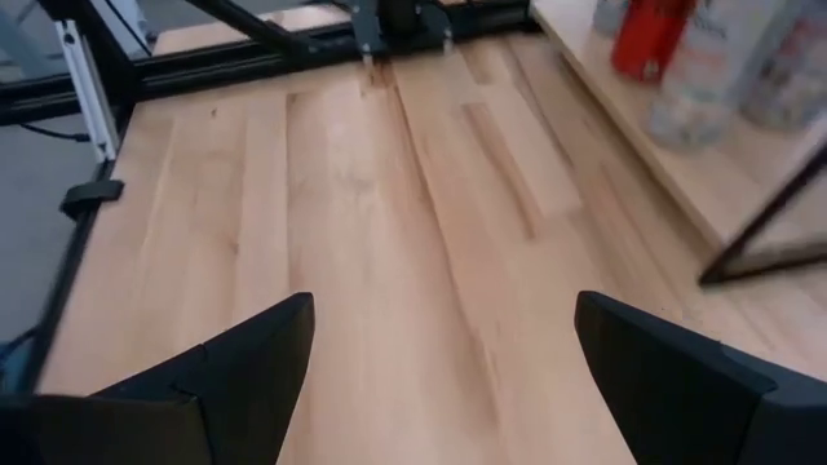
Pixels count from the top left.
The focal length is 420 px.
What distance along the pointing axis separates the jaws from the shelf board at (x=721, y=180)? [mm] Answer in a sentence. The remaining forward travel before the fingers are even with the shelf board at (x=721, y=180) is 228 millimetres.
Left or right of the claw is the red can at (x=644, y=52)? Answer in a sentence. In the photo, the red can at (x=644, y=52) is found to the right of the gripper.
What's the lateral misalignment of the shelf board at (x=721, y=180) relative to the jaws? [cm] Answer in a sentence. For the fingers to line up with the shelf board at (x=721, y=180), the hand should shift 23.8 centimetres right.
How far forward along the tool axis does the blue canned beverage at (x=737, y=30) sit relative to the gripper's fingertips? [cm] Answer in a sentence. In the gripper's forward direction, the gap from the tips to the blue canned beverage at (x=737, y=30) measures 20.2 centimetres.
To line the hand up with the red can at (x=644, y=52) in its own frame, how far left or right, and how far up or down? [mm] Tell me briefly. Shift 206 millimetres right and 79 millimetres up.
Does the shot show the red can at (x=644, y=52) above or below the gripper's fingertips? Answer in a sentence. The red can at (x=644, y=52) appears above the gripper's fingertips in the shot.
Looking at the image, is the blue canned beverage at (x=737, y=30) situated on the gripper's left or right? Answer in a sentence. From the hand's current position, the blue canned beverage at (x=737, y=30) is to the right.
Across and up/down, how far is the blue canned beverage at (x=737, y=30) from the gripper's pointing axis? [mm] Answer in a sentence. It's 202 millimetres right and 85 millimetres up in the gripper's frame.
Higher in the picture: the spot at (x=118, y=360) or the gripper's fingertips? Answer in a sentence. The gripper's fingertips are higher in the picture.
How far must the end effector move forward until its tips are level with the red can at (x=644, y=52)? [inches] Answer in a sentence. The along-axis distance from the fingertips to the red can at (x=644, y=52) works out to 12.6 inches.
